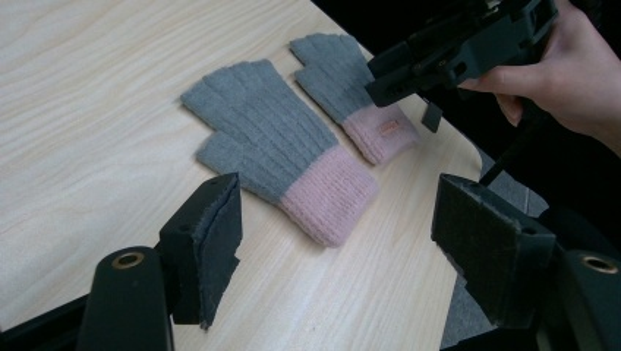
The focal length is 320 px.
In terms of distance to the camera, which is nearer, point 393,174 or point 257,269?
point 257,269

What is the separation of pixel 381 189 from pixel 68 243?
225 millimetres

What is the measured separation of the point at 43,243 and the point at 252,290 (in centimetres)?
11.2

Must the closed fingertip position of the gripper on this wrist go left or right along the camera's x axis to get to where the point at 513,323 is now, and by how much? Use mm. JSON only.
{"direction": "right", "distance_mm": 37}

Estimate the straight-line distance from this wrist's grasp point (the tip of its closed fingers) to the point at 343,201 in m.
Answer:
0.12

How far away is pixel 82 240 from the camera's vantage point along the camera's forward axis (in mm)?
168

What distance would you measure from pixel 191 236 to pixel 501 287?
2.77 inches

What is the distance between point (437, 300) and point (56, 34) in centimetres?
33.9

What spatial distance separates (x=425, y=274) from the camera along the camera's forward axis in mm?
261

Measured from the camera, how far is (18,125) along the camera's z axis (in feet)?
0.59

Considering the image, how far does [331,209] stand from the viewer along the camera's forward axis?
0.23 meters

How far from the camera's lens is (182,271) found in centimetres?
7.1

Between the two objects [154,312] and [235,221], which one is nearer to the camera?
[154,312]

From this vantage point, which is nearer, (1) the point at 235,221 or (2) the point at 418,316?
(1) the point at 235,221

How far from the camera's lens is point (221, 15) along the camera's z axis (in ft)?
0.96

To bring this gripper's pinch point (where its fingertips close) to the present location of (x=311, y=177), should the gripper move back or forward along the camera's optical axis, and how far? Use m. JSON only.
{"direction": "forward", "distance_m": 0.120}

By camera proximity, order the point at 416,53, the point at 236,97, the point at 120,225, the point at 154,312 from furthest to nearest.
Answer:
the point at 416,53, the point at 236,97, the point at 120,225, the point at 154,312

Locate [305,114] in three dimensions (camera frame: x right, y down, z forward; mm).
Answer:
(-4, -51, 267)

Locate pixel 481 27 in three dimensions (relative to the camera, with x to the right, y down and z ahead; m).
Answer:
(0.118, -0.103, 0.219)

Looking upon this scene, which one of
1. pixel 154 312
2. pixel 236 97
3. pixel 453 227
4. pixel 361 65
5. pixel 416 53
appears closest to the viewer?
pixel 154 312

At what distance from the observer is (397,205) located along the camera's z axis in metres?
0.28

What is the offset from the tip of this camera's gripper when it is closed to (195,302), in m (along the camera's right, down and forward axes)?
(-0.036, 0.022, -0.041)

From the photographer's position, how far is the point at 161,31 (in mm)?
254

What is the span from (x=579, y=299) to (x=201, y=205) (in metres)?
0.08

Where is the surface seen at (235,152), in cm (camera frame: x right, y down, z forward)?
(-5.3, -1.6, 22.3)

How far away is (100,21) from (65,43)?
0.03 meters

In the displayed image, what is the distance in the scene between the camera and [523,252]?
67 millimetres
